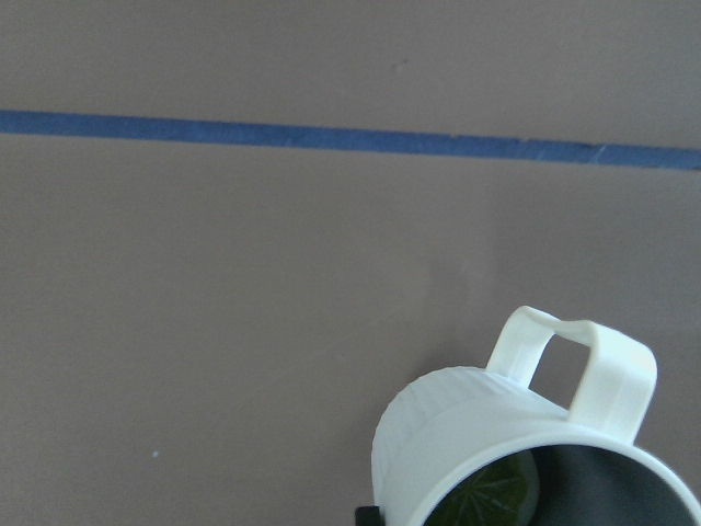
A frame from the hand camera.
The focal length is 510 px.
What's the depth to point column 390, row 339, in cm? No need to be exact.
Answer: 23 cm
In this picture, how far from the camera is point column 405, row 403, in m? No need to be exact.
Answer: 0.22 m
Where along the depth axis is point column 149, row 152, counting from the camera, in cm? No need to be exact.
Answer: 22 cm
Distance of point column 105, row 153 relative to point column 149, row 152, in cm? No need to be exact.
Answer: 2 cm
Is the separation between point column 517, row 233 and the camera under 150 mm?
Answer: Nope
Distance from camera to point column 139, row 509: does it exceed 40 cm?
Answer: Nope
